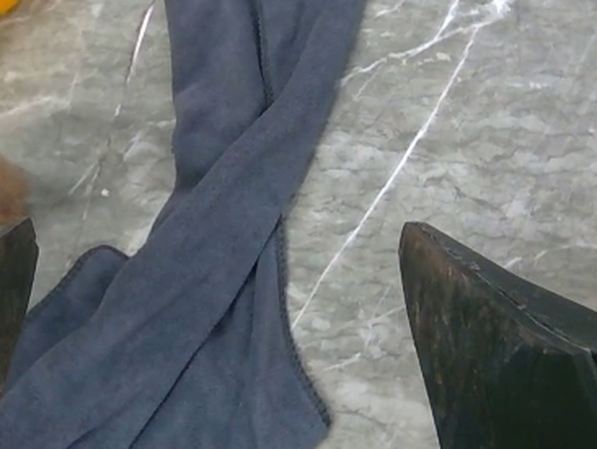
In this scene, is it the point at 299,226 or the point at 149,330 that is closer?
the point at 149,330

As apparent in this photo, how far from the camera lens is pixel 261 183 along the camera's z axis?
0.365 metres

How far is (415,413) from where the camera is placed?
0.356m

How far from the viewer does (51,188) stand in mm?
388

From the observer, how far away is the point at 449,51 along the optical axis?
1.357 ft

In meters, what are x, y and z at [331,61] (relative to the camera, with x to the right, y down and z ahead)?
(0.021, -0.101, 0.392)

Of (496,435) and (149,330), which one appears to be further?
(149,330)

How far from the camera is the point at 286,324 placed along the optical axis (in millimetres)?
364

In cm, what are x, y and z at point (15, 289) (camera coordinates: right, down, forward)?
(-6.1, 1.4, 13.5)

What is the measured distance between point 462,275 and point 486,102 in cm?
31.7

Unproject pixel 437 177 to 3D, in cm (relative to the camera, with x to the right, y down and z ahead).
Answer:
(8.2, -2.9, 39.1)

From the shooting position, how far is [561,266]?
377 mm

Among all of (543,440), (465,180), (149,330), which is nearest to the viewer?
(543,440)

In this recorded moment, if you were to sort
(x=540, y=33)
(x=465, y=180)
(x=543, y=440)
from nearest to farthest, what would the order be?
(x=543, y=440) → (x=465, y=180) → (x=540, y=33)

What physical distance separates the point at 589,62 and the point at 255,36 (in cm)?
21.1

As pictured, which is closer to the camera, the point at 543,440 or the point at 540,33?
the point at 543,440

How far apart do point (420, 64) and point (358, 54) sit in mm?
40

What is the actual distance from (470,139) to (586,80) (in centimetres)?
8.4

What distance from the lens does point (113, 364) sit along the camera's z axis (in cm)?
34.1

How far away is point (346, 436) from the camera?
0.353 metres

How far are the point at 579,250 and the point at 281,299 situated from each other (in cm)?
17.1

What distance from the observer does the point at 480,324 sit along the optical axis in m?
0.104

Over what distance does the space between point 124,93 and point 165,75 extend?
0.096 feet
